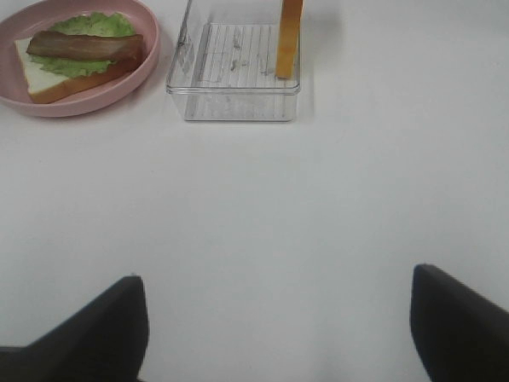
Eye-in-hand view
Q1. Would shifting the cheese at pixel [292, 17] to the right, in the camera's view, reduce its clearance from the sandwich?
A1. No.

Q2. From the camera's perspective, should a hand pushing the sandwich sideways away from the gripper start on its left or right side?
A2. Right.

